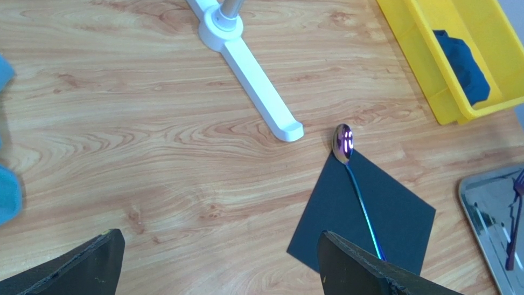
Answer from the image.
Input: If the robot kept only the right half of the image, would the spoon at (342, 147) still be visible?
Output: yes
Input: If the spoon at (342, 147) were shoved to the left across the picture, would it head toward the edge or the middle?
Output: the middle
